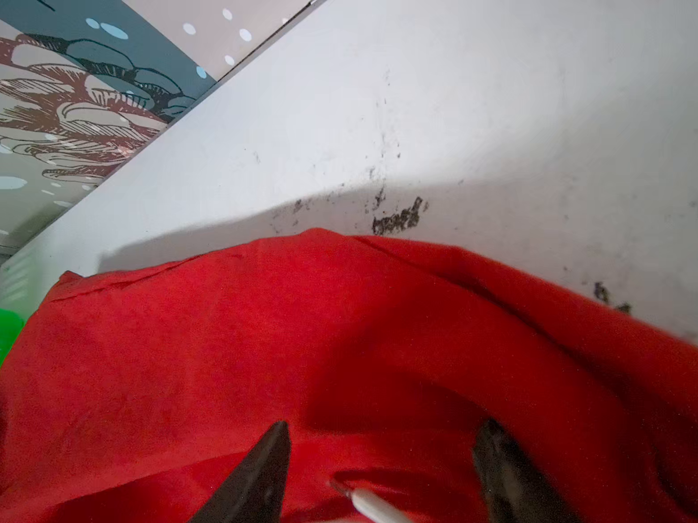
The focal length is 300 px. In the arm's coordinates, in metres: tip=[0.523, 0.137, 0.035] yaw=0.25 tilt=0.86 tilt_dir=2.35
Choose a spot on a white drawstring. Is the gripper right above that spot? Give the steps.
White drawstring: at (375, 506)
Spot straight below the gripper: (401, 426)
Error right in the image ~ -0.011 m
Error up in the image ~ -0.025 m
Image right, in the arm's axes = (cos(yaw), sin(yaw)) = (cos(0.25), sin(0.25)) = (0.969, 0.247)
Image up, in the arm's axes = (-sin(yaw), cos(yaw)) = (-0.247, 0.969)
Move = error right * image right + error up * image up = -0.011 * (0.969, 0.247) + (-0.025) * (-0.247, 0.969) = (-0.004, -0.027) m
New position = tip + move = (0.523, 0.137) + (-0.004, -0.027) = (0.519, 0.110) m
Distance to move = sqrt((-0.004)**2 + (-0.027)**2) = 0.027 m
Lined up (within 0.02 m)? 0.027 >= 0.02, so no
